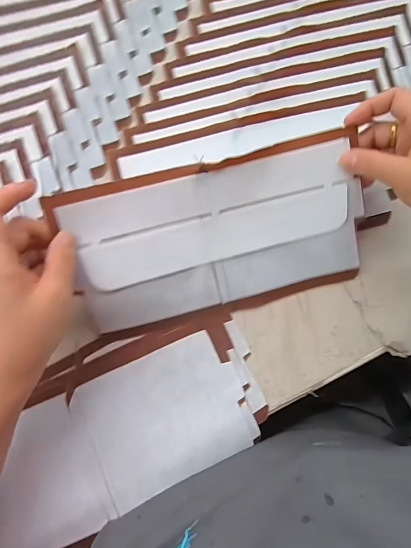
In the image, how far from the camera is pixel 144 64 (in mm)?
336

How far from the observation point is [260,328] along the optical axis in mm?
302

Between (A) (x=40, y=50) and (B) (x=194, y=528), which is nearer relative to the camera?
(B) (x=194, y=528)

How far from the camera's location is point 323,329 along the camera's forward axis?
305 mm

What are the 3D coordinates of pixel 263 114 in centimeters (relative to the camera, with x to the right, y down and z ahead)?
(5.2, -14.4, 32.0)

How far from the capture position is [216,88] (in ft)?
1.068

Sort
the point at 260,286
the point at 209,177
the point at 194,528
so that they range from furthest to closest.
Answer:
the point at 260,286 → the point at 209,177 → the point at 194,528

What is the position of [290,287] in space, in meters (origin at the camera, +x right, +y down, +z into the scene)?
(0.074, 0.012, 0.307)

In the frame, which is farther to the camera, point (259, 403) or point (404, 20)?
point (404, 20)

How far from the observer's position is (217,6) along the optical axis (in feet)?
1.119

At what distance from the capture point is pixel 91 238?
0.267m

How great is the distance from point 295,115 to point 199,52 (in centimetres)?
11.1

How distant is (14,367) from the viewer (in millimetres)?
221

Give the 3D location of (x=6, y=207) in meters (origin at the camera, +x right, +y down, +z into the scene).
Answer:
(-0.129, -0.043, 0.230)

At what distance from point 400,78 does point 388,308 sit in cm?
22.0

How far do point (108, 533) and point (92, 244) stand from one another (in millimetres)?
190

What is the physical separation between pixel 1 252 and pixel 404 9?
0.425 m

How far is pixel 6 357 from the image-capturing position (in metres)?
0.219

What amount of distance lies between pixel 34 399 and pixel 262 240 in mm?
223

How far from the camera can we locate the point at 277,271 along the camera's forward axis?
303mm

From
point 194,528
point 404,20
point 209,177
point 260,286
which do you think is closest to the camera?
point 194,528

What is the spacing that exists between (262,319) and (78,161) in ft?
0.706

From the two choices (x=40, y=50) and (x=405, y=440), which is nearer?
(x=40, y=50)
